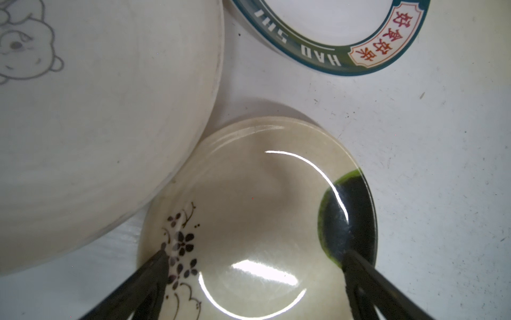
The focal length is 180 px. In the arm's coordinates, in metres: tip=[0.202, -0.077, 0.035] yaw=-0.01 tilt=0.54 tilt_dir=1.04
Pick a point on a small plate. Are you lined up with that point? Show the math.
Small plate: at (256, 219)
Spot straight below the gripper: (242, 239)
Gap right in the picture ≈ 0.010 m
Gap up in the picture ≈ 0.011 m
Picture right, in the arm's axes = (cos(yaw), sin(yaw)) = (cos(-0.01), sin(-0.01)) = (1.000, -0.010)
Picture up, in the arm's axes = (-sin(yaw), cos(yaw)) = (0.010, 1.000)
Move = gap right × picture right + gap up × picture up = 0.010 × (1.000, -0.010) + 0.011 × (0.010, 1.000) = (0.010, 0.011) m
New position = tip + move = (0.202, -0.077) + (0.010, 0.011) = (0.212, -0.066) m
Distance to move = √(0.010² + 0.011²) = 0.015 m
Lined up (within 0.02 m)? 0.015 < 0.02, so yes
